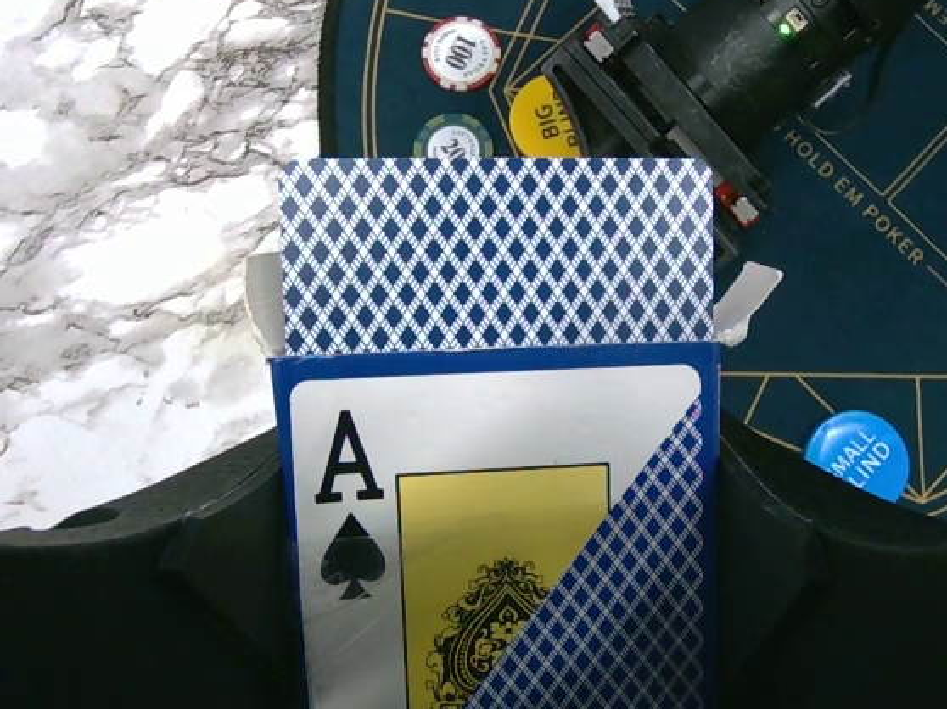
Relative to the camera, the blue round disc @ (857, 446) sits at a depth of 31.7 centimetres.
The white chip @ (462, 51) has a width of 3.9 centimetres.
